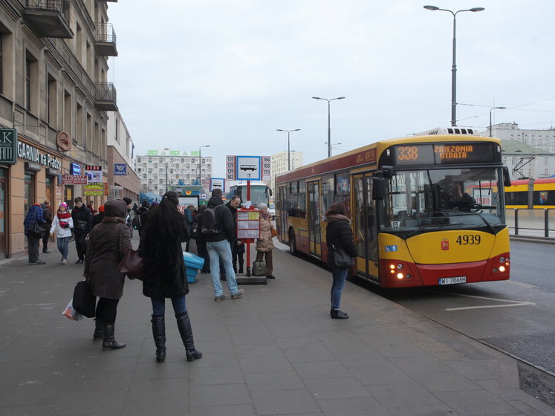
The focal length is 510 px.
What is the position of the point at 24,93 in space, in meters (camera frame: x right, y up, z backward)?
(-8.03, 3.65, -16.22)

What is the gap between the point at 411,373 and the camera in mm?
5018

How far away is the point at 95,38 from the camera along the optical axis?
98.5 feet

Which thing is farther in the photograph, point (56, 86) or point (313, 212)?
point (56, 86)

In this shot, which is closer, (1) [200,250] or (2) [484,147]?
(2) [484,147]

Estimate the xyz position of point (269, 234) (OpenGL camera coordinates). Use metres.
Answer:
(-0.18, -0.57, -10.97)

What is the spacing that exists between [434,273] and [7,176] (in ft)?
39.7

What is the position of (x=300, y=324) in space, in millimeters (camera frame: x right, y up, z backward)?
(320, -1618, -7132)

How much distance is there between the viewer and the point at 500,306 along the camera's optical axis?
862 centimetres

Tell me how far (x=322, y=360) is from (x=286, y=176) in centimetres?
1225

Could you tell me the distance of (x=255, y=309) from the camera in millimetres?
8130

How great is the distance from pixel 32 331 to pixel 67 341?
76cm

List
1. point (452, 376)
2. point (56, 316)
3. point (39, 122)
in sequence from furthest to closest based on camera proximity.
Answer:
point (39, 122) > point (56, 316) > point (452, 376)

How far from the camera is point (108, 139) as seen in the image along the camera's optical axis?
138ft

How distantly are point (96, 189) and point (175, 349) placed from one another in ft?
55.6

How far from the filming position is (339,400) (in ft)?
14.2

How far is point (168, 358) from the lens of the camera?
5444 millimetres

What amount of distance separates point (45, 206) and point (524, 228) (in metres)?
20.7

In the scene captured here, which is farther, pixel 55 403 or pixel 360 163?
pixel 360 163

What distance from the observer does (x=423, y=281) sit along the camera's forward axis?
8.87 meters

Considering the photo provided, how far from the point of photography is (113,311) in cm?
583

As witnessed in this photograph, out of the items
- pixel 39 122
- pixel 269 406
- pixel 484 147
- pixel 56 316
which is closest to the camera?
pixel 269 406

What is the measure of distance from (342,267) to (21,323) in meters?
4.50
